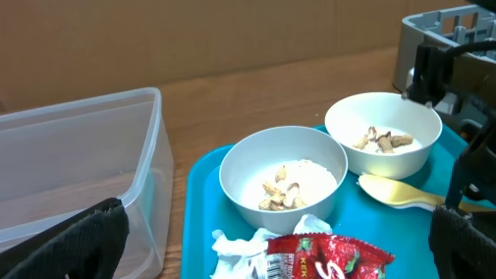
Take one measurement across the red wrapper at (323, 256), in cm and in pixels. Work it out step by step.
Physical size ≈ 8.0 cm
Edge pixels: (266, 256), (393, 256)
Size in the image = 393 - 266 = 127 px
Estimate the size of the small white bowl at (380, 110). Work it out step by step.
Physical size ≈ 11.9 cm
Edge pixels: (326, 127), (434, 141)
Size in the image = sqrt((434 - 326)^2 + (141 - 127)^2) = 109 px
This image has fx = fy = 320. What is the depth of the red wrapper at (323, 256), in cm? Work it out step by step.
Distance = focal length * physical size / size in the image = 320 * 8.0 / 127 = 20.2 cm
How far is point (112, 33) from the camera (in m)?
0.56
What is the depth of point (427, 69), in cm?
21.7
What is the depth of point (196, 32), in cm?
57.8
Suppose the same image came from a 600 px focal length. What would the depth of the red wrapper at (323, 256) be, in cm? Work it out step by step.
Distance = focal length * physical size / size in the image = 600 * 8.0 / 127 = 37.8 cm
